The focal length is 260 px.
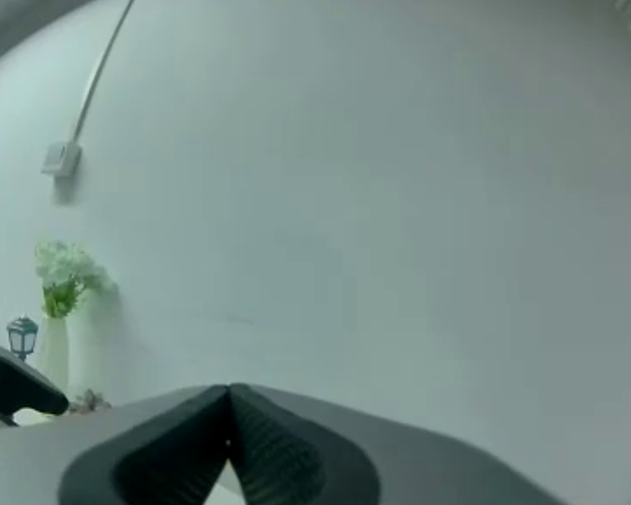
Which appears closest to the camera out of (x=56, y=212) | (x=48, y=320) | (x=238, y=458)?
(x=238, y=458)

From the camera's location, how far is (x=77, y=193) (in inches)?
17.45

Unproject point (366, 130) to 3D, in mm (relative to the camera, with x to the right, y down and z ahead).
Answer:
(99, -218, 470)

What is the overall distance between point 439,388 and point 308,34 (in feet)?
2.414

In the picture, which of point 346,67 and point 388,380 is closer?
point 388,380

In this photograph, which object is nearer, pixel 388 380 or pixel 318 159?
pixel 388 380

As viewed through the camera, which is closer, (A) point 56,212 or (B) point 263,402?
(B) point 263,402

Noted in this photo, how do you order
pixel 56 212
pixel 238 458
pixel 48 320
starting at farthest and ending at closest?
1. pixel 56 212
2. pixel 48 320
3. pixel 238 458

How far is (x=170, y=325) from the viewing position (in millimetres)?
409

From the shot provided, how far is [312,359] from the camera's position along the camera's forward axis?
409 millimetres

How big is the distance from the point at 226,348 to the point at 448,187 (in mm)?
466

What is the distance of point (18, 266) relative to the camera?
0.409m

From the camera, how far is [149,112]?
47.4 centimetres

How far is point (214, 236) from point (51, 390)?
13.24 inches

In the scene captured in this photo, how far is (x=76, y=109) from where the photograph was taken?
1.579 feet

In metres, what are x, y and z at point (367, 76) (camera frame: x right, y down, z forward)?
(0.121, -0.347, 0.489)

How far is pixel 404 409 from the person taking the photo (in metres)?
0.401

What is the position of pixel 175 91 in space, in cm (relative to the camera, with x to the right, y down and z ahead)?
(-29.3, -37.2, 48.3)

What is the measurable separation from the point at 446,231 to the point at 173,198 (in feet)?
1.602

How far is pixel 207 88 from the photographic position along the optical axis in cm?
48.3

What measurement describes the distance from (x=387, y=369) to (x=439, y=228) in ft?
0.791

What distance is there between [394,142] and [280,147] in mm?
203

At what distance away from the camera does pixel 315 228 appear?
44.1 centimetres
